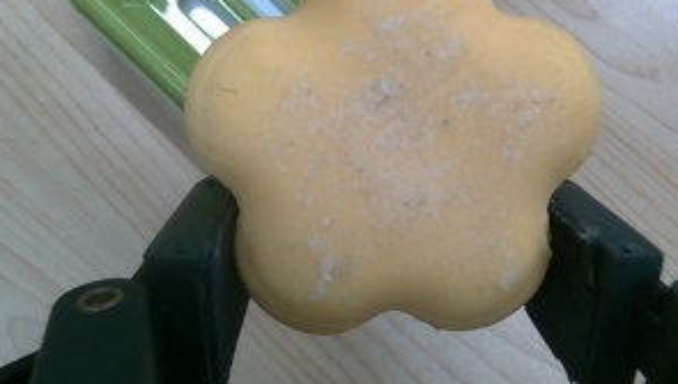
Weighing the soap at (394,127) against the wooden table at (5,180) for camera distance, the nearer is the soap.
The depth of the point at (12,214) is 16 cm.
Looking through the camera, the point at (141,316) is about 6 cm away.
From the lens, the point at (414,371) is about 17 cm away.
Between the soap at (394,127) and the wooden table at (5,180), the distance is 15 cm.
